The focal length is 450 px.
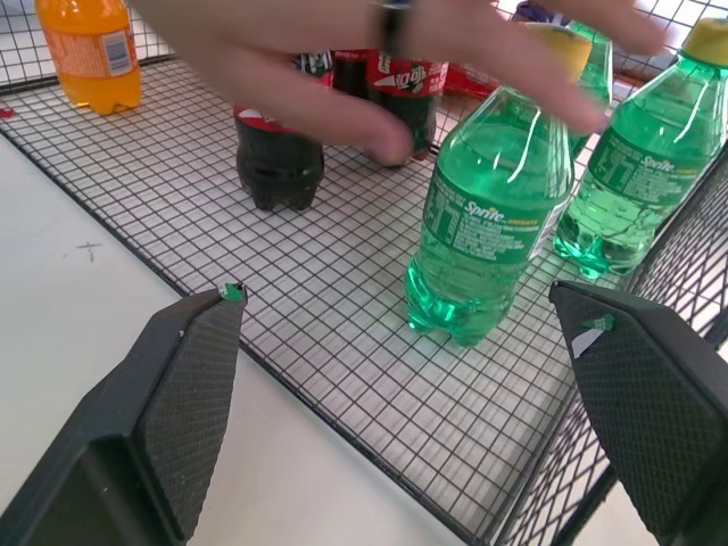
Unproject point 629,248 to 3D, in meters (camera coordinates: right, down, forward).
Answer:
(0.186, -0.016, 0.306)

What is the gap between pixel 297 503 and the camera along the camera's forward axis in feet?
0.635

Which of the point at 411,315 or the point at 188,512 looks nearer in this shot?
the point at 188,512

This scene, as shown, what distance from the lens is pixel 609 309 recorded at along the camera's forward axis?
0.255 ft

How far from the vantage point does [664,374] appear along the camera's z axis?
2.52 inches

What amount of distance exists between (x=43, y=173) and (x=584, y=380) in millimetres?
364

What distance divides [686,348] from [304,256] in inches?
9.88

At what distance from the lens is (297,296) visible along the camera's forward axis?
0.908 feet

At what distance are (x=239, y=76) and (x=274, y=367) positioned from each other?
14.4 centimetres

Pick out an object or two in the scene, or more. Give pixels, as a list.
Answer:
- clear-green bottle (488,215)

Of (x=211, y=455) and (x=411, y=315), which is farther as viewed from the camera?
(x=411, y=315)

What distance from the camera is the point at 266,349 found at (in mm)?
246

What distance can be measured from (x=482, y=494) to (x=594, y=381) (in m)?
0.150

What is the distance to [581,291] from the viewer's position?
0.089 metres

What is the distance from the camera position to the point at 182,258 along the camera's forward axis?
282 millimetres

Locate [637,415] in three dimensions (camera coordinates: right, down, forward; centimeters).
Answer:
(4.4, 2.3, 7.1)

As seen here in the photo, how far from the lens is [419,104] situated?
0.344 meters
